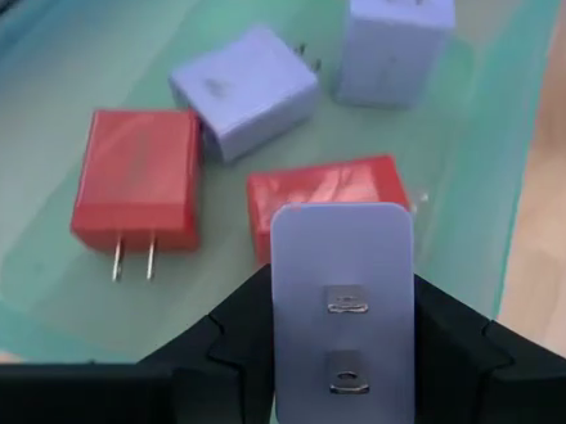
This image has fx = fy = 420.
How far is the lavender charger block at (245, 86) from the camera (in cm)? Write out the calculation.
Actual span ~ 4.7 cm
Endpoints: (223, 46), (273, 136)
Apparent span = sqrt((273 - 223)**2 + (136 - 46)**2) = 103 px
Depth = focal length * actual span / apparent span = 420 * 4.7 / 103 = 19.2 cm
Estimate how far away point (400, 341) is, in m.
0.08
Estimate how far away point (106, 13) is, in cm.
23.2
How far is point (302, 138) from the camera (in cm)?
21.1
